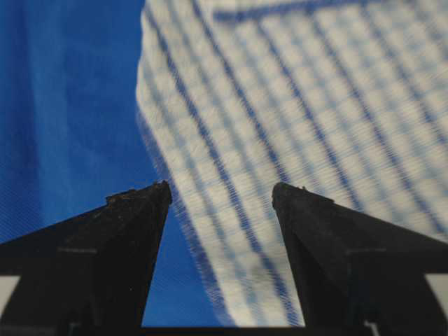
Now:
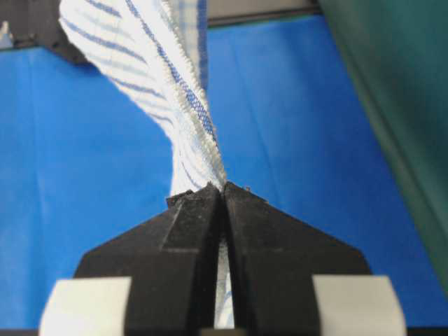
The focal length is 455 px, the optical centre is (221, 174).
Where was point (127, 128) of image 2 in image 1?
out of view
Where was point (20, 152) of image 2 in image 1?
out of view
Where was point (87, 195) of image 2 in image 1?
out of view
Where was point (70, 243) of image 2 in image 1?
out of view
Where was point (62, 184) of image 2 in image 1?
out of view
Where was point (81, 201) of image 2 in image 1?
out of view
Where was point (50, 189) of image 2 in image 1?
out of view
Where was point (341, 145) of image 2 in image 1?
out of view
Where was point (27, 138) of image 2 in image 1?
out of view
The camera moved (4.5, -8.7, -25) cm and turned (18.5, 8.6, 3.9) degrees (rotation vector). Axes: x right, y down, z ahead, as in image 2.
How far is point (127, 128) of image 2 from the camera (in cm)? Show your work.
Match in image 1: out of view, so can't triangulate
Estimated depth ~ 42.0 cm
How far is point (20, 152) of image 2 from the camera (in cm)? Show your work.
Match in image 1: out of view, so can't triangulate
Estimated depth ~ 41.0 cm
